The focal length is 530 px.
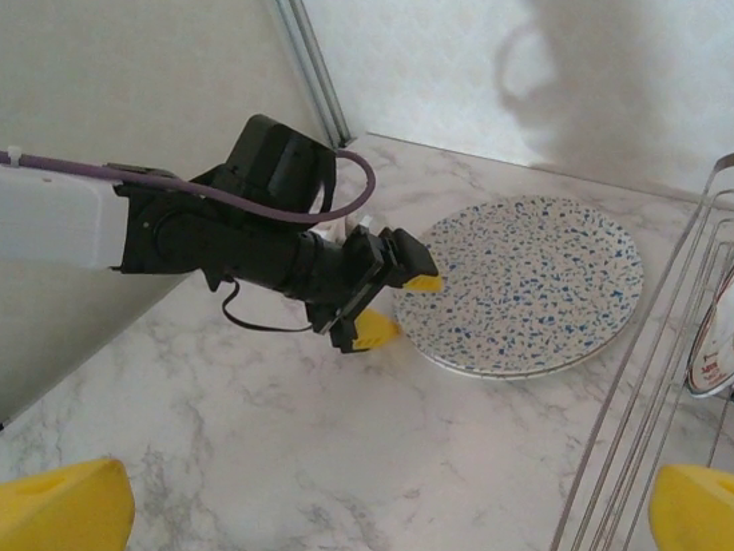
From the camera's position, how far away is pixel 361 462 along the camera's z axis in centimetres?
46.0

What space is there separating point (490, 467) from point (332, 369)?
0.635 ft

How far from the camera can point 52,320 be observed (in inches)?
27.80

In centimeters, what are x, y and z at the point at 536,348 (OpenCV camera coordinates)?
(15.3, 6.6, 46.7)

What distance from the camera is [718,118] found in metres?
0.482

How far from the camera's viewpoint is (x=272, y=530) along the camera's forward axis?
0.440m

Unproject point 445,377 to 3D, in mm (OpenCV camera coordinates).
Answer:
(75, 97, 495)

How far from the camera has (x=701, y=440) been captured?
1.260 ft

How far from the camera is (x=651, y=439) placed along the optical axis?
0.397m

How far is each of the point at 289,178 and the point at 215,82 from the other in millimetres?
472

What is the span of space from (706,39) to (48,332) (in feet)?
2.663

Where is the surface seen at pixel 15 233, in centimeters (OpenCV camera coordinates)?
(-19.6, -2.3, 29.9)

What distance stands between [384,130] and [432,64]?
181 mm

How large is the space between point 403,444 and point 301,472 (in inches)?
3.75

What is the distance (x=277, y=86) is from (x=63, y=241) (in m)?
0.604

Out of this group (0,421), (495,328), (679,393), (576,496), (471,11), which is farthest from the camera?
(0,421)

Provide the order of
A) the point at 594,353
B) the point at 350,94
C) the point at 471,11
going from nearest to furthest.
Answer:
1. the point at 594,353
2. the point at 471,11
3. the point at 350,94

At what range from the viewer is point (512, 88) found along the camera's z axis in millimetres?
625

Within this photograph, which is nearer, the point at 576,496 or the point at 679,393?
the point at 576,496

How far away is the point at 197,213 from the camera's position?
346 mm

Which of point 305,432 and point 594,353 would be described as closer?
point 594,353

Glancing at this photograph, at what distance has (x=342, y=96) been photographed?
34.37 inches

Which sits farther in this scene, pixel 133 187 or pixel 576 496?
pixel 576 496
